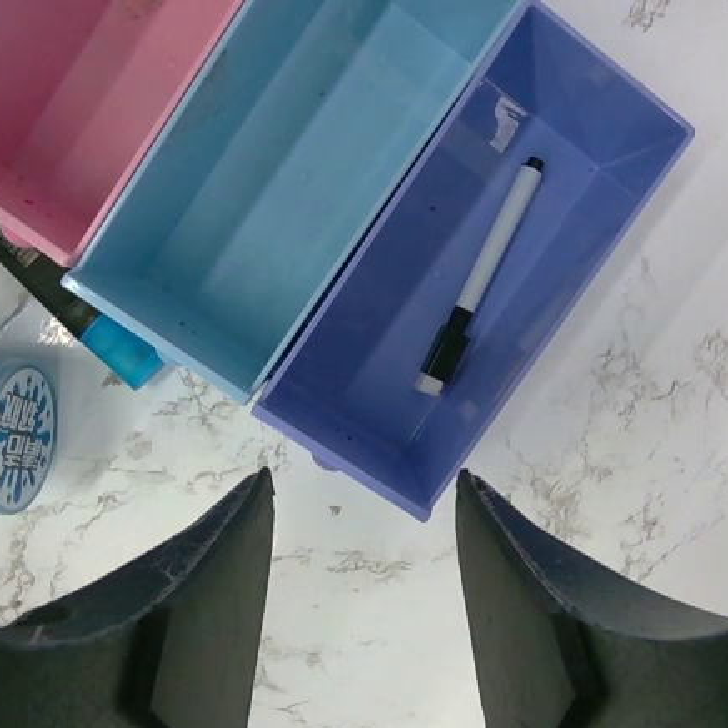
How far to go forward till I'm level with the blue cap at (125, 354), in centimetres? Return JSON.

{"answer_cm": 11.8}

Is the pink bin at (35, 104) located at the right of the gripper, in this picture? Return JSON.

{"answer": false}

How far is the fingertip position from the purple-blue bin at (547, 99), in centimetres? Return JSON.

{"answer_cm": 19.8}

